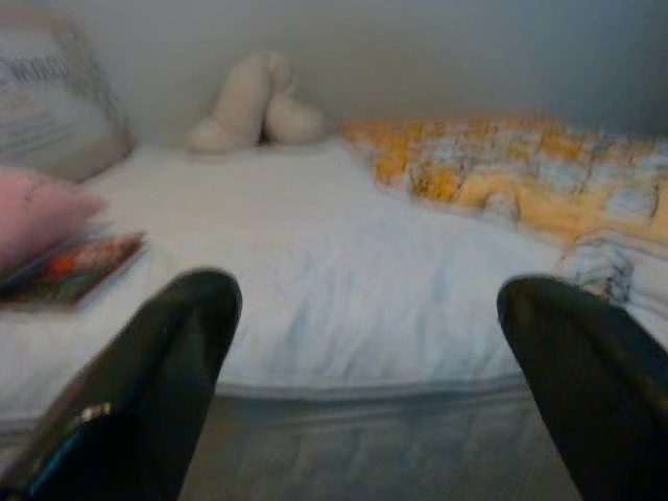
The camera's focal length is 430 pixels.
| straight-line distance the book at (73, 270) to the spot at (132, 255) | 3.2 in |
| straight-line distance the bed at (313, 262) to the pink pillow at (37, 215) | 16.2 in |
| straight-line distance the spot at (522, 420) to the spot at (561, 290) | 19.4 in |
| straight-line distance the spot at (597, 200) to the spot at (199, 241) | 26.1 in |
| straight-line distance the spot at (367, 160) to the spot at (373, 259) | 22.7 in |
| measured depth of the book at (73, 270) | 23.2 in |
